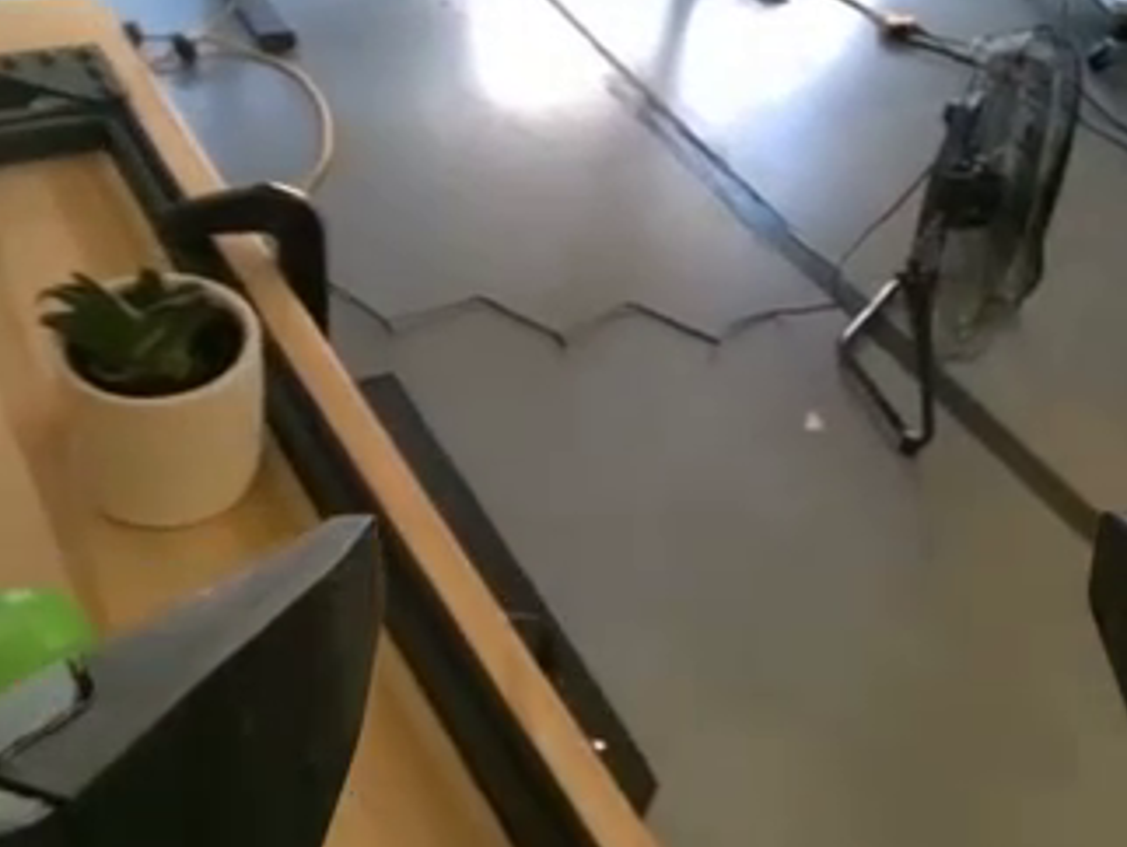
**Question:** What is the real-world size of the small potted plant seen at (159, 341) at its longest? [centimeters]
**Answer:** approx. 10.2 cm

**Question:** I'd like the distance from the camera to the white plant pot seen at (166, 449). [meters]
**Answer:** approx. 0.433 m

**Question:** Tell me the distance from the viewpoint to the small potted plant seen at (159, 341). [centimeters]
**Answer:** approx. 43.3 cm

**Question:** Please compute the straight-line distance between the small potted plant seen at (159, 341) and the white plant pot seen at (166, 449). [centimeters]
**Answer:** approx. 4.2 cm

